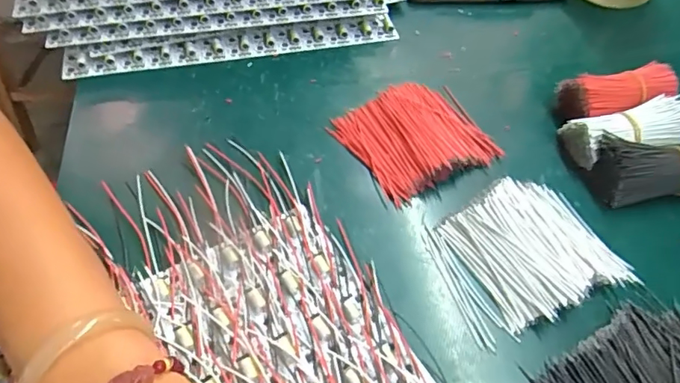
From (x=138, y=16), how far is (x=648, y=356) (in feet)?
1.450

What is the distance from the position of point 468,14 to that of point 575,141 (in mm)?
189

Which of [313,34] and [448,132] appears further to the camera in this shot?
[313,34]

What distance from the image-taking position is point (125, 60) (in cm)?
43.6

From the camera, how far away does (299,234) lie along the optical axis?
33.9 cm

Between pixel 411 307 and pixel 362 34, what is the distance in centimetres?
26.6

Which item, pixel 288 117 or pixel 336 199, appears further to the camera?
pixel 288 117

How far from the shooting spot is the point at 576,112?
0.394m

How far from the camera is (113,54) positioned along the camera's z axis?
43.3 cm

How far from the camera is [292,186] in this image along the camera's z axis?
0.365 metres

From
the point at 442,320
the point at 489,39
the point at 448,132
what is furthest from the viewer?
the point at 489,39

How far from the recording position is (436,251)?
0.339 m

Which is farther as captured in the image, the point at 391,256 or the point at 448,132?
the point at 448,132

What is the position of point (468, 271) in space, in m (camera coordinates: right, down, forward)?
(0.083, 0.052, 0.331)

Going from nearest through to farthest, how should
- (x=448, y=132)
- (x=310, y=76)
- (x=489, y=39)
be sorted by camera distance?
(x=448, y=132) → (x=310, y=76) → (x=489, y=39)

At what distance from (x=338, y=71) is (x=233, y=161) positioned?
0.133m

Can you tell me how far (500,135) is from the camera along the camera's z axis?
0.412 meters

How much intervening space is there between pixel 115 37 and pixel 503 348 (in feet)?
1.259

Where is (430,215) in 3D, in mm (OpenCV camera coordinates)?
(63, 16, 358)

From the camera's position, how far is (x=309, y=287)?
0.314m

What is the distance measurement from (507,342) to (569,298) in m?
0.044

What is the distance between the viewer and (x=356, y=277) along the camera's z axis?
325mm

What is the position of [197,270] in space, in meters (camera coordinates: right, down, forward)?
(-0.087, 0.048, 0.314)
